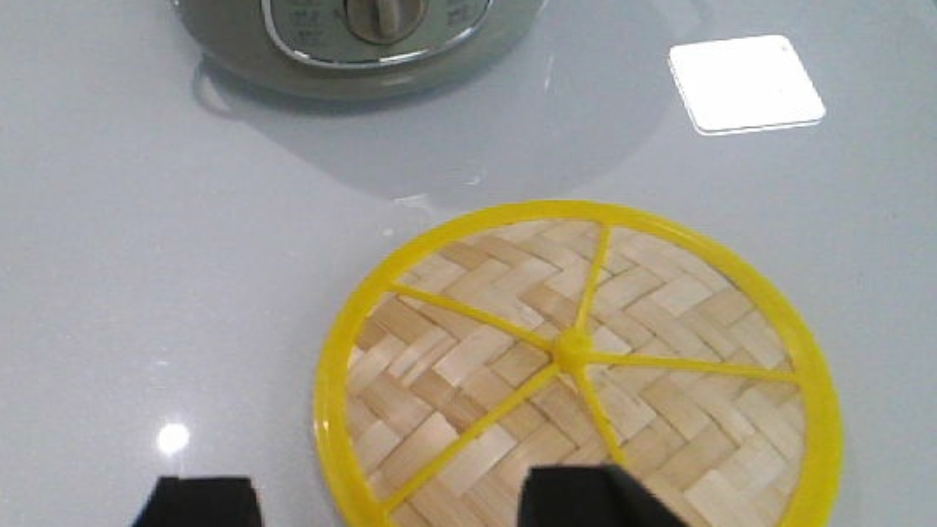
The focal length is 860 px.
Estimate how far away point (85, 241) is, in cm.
47.7
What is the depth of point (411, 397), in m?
0.368
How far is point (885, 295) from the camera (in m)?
0.418
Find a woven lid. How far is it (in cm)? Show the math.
Position in the image: (529, 336)
Opposite edges: (327, 478), (815, 346)
Apparent span = √((815 - 327)² + (478 - 346)²) = 506 px
Actual span ≈ 21.9 cm
Distance = focal length · actual span / apparent span = 860 · 21.9 / 506 = 37.2 cm
